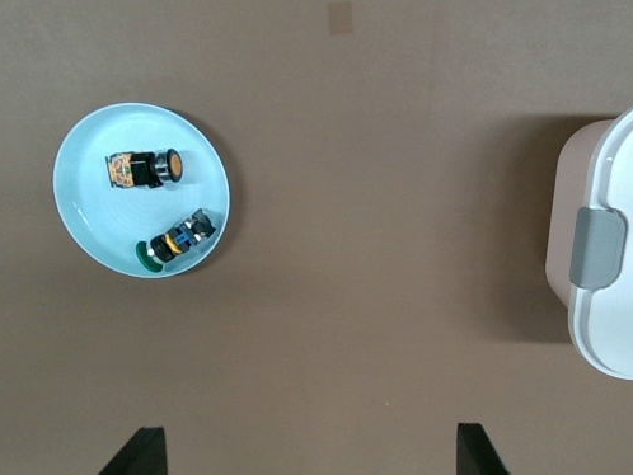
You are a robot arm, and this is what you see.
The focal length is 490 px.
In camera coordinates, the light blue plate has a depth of 21 inches.
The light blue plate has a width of 7 inches.
